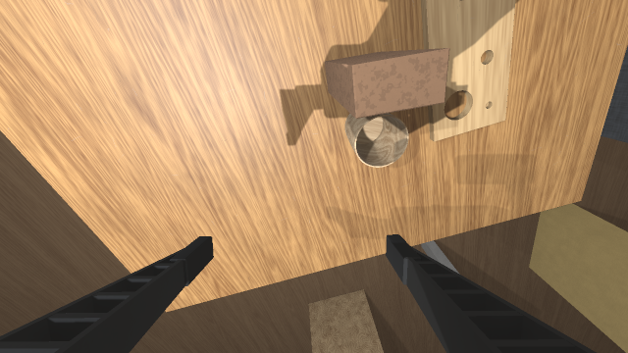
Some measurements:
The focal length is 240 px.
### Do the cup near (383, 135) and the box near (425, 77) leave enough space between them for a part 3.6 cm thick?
no

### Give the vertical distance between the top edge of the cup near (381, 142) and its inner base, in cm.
~5.7 cm

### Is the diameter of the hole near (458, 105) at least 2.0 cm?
yes

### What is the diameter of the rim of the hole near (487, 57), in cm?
~1.3 cm

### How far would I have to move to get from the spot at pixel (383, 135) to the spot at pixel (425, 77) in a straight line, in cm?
~13.2 cm

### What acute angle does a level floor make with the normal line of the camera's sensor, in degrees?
~63 deg

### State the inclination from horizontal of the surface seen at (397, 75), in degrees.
~0 deg

